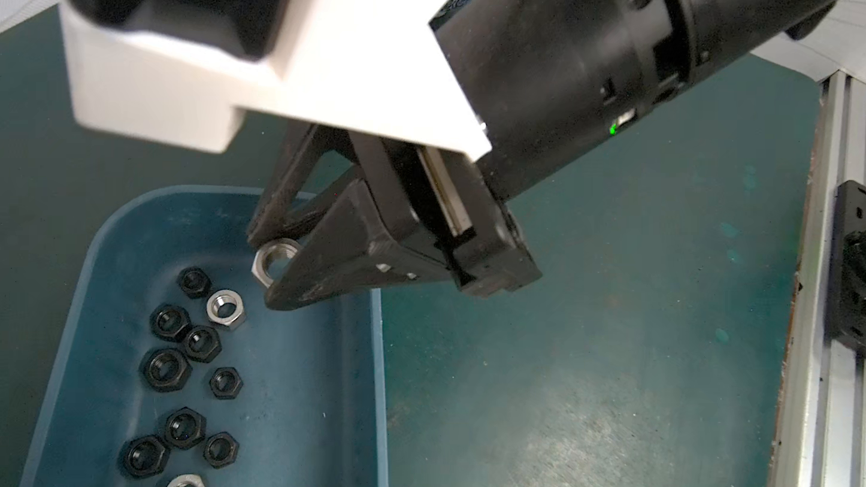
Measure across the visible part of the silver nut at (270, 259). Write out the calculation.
Real size ≈ 2.1 cm
Opposite edges: (255, 277), (288, 239)
Size in the image = √((288 - 255)² + (277 - 239)²) = 50 px
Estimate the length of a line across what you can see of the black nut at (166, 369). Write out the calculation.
Real size ≈ 2.9 cm
Opposite edges: (141, 369), (191, 369)
Size in the image = 191 - 141 = 50 px
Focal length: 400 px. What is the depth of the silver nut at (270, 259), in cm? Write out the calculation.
Depth = focal length · real size / size in the image = 400 · 2.1 / 50 = 16.8 cm
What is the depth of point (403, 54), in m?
0.081
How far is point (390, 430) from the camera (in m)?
0.270
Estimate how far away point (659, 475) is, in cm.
28.6
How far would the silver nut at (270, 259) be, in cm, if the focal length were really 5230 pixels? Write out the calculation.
Depth = focal length · real size / size in the image = 5230 · 2.1 / 50 = 219.7 cm
